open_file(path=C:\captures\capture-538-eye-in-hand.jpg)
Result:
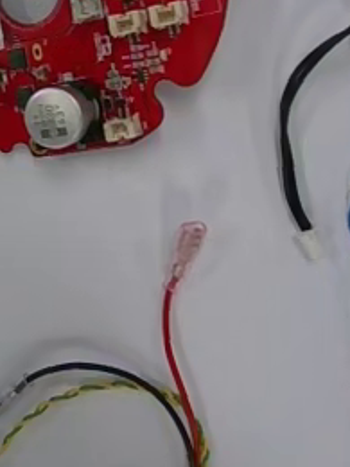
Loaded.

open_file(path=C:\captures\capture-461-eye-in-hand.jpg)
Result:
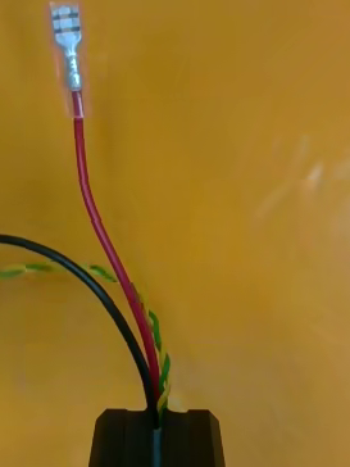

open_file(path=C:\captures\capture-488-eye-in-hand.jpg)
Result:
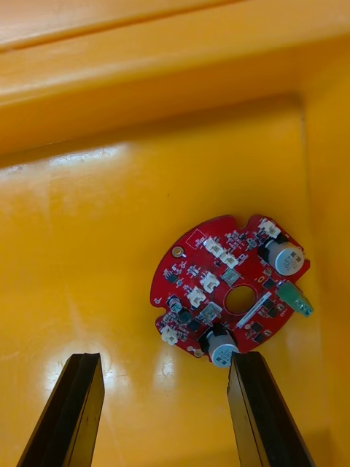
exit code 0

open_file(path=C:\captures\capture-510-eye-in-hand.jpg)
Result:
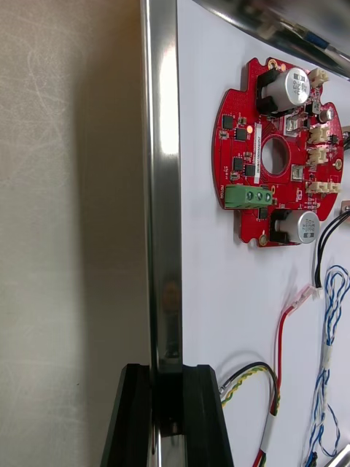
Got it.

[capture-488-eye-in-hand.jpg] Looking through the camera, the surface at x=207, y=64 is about 8.9cm away.
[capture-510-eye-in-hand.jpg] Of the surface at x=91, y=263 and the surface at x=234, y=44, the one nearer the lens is the surface at x=91, y=263.
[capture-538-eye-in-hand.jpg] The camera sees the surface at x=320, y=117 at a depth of 19.5cm.
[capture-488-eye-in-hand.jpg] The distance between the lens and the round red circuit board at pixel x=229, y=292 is 16.3cm.
